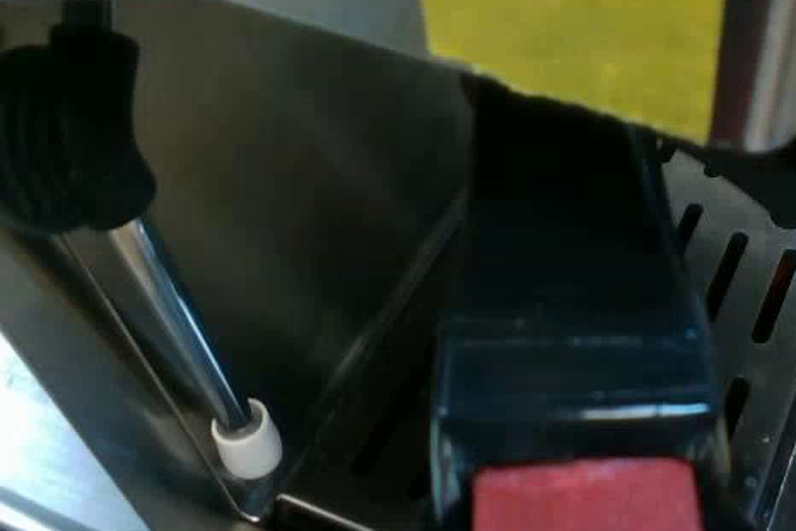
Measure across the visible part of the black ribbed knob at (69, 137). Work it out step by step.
Real size ~ 3.0 cm
Edge pixels: (65, 19), (73, 229)
Size in pixels = sqrt((73 - 65)**2 + (229 - 19)**2) = 210 px
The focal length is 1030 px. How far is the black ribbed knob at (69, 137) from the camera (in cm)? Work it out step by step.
Distance from the camera = focal length * real size / size in pixels = 1030 * 3.0 / 210 = 14.7 cm
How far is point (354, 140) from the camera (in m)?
0.25
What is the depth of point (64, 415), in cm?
18.9
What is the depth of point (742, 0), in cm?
7.4
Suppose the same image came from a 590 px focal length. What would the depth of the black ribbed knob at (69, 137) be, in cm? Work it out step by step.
Distance from the camera = focal length * real size / size in pixels = 590 * 3.0 / 210 = 8.4 cm
